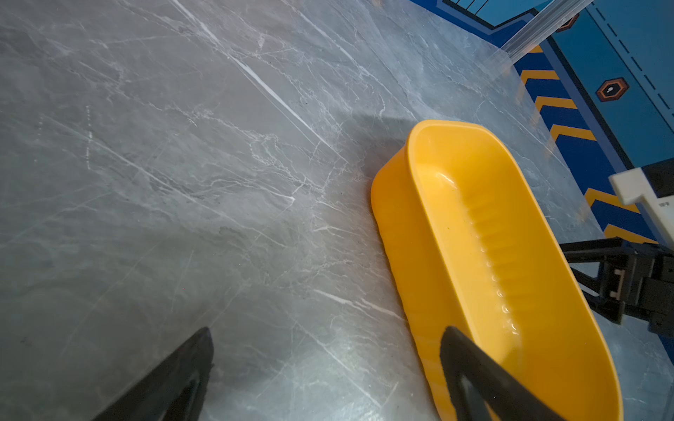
<question>What's the range from the camera to the spot at <55, 283>? Tell me briefly.</question>
<answer>About 4.5 inches from the camera.</answer>
<question>Is it the spot at <152, 379> or the spot at <114, 87> that's closer to the camera? Answer in a sentence.</question>
<answer>The spot at <152, 379> is closer to the camera.</answer>
<question>Depth ordering question: the spot at <559, 202> in front of the spot at <292, 250> relative to the camera?</question>
<answer>No.</answer>
<question>Checking: how far is the spot at <475, 156> from my camera right now? Tell me briefly.</question>
<answer>Roughly 10.0 inches.</answer>
